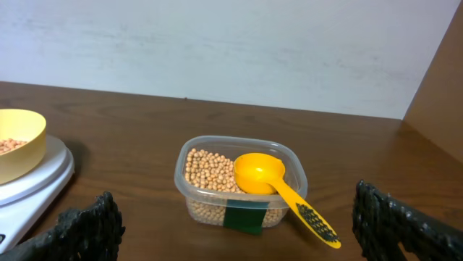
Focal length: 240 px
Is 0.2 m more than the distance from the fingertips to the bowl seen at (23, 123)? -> no
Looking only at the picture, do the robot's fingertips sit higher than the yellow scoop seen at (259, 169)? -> No.
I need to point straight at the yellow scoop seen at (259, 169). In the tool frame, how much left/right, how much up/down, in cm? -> It's 3.8 cm right and 10.3 cm down.
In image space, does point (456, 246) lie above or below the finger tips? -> In the frame, point (456, 246) is below the finger tips.
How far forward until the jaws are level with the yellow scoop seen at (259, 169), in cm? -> Around 18.5 cm to go.
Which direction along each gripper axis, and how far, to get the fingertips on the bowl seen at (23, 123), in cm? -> Go 28.2 cm left, 5.4 cm down and 21.7 cm forward.
